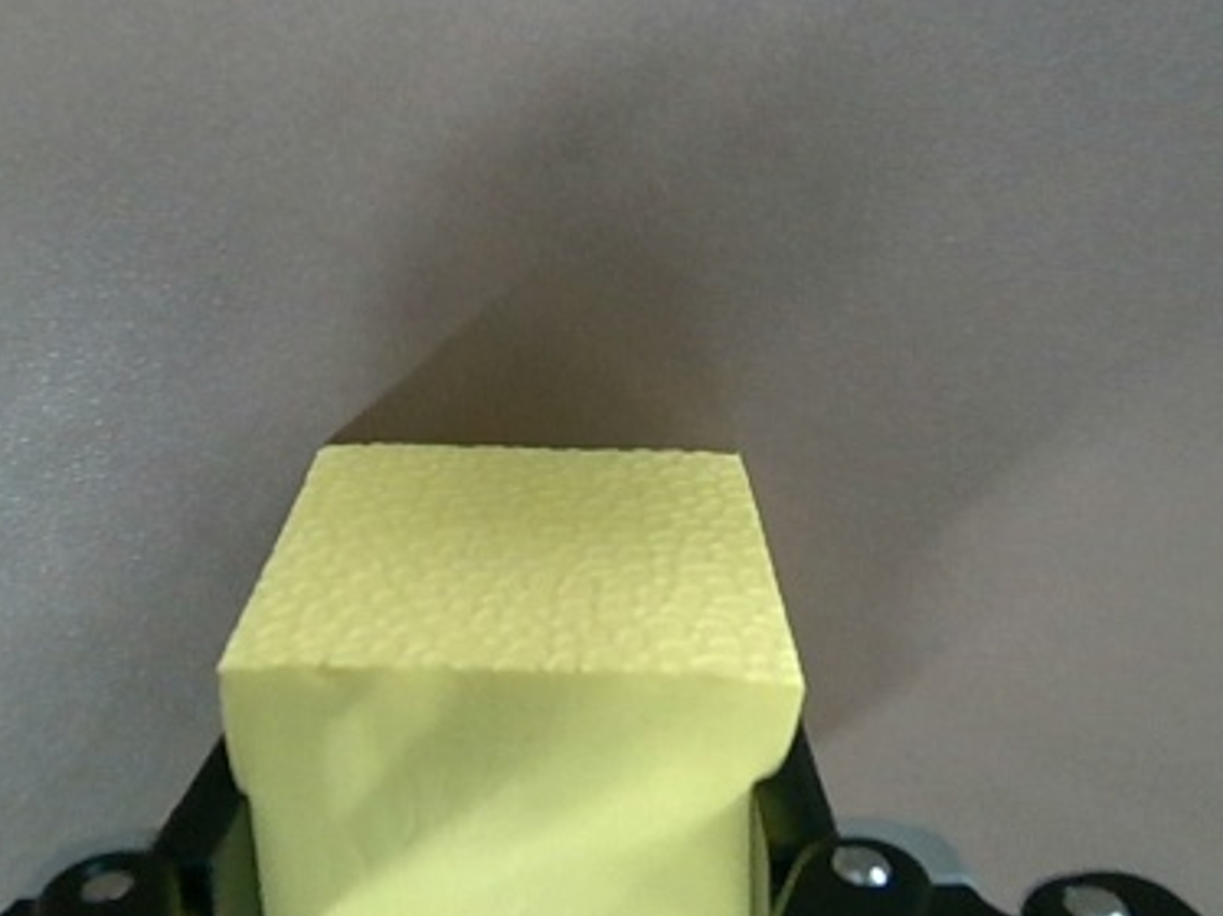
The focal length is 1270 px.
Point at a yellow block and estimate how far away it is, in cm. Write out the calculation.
Position in the image: (515, 678)
Opposite edges: (233, 757), (779, 757)
Size in pixels = 779 - 233 = 546 px
Actual size ≈ 5.6 cm
Depth = focal length × actual size / size in pixels = 1270 × 5.6 / 546 = 13.0 cm
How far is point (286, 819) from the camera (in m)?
0.129
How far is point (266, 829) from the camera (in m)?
0.131
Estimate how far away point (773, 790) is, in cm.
13.0
